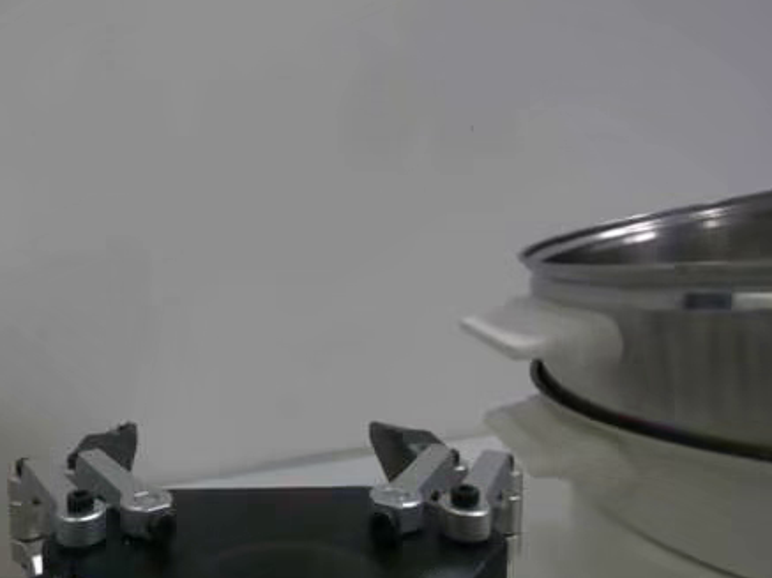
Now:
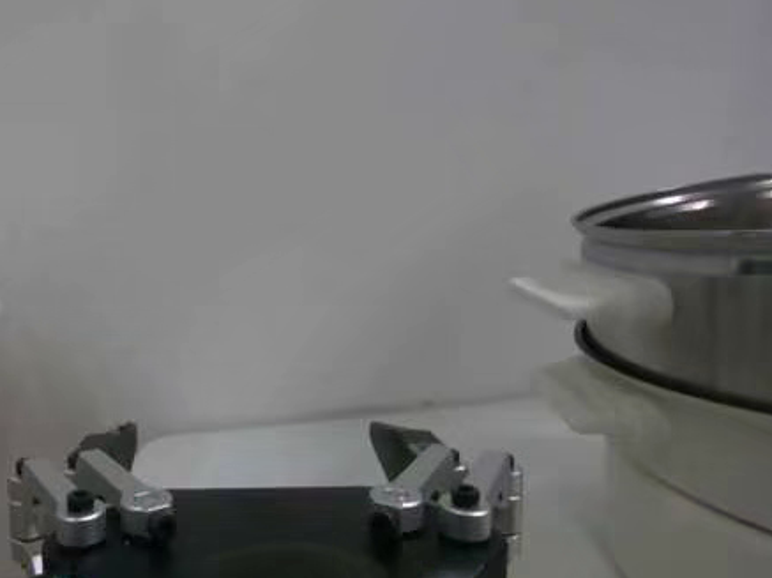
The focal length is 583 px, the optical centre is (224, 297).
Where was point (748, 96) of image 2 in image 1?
[676, 133]
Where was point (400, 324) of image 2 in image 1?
[361, 366]
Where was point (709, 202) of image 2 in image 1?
[650, 234]
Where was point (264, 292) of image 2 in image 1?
[221, 338]
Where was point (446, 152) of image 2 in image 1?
[396, 193]
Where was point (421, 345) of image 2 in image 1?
[383, 386]
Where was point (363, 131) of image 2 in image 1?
[313, 174]
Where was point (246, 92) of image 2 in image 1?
[196, 138]
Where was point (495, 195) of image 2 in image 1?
[447, 233]
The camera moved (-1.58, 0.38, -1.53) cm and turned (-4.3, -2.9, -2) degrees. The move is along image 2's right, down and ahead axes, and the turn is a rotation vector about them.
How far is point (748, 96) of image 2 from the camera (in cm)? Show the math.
Same point in image 1: (676, 133)
Lens distortion: small
Without the rotation = (676, 133) rotated by (4.3, 2.9, 2) degrees = (744, 94)
Parallax in x = 744 − 748 = -4 px, too small to triangulate
Depth by eye ≈ 55.0 cm
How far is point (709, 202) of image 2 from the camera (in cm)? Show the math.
Same point in image 1: (650, 234)
Lens distortion: small
Without the rotation = (650, 234) rotated by (4.3, 2.9, 2) degrees = (705, 202)
Parallax in x = 705 − 709 = -4 px, too small to triangulate
Depth by eye ≈ 39.5 cm
